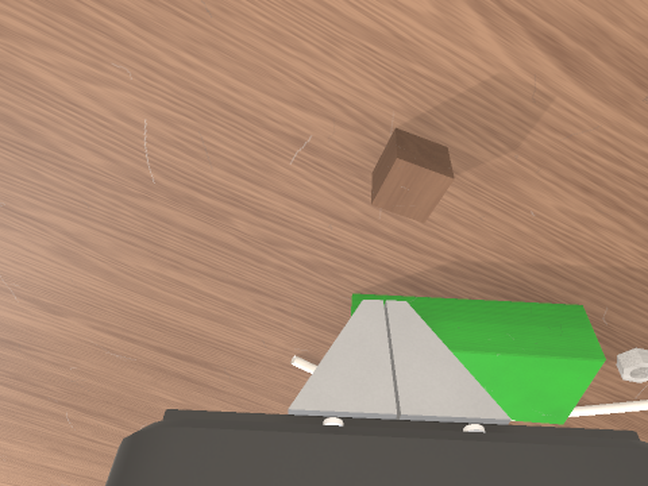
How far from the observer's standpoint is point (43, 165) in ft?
0.730

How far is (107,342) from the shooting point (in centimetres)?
32.2

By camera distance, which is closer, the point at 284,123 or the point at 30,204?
the point at 284,123

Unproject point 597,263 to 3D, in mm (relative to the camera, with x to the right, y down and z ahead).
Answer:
(138, 11, 232)

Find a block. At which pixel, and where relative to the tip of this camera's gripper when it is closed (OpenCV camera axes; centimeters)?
[411,176], offset (1.4, -4.8, 2.2)

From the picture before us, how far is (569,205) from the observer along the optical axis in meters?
0.210

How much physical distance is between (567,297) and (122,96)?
0.802 ft

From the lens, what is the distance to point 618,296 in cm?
24.5

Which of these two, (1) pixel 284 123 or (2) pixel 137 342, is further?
(2) pixel 137 342

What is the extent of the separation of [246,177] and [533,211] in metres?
0.136

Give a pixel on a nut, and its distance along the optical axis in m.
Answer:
[639, 359], 0.266 m

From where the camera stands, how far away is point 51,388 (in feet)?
1.237

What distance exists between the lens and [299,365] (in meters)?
0.307

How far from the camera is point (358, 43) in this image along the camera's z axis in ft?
0.561

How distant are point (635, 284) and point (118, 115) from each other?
0.267m

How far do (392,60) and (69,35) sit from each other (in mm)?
128

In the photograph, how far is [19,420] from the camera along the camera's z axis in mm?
427

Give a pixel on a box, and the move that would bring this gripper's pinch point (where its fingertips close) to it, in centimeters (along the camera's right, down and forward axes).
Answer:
(516, 350), offset (7.6, 3.2, 7.4)

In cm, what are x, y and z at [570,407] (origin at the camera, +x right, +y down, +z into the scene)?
(13.6, 9.1, 25.5)

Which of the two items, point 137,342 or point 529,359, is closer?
point 529,359
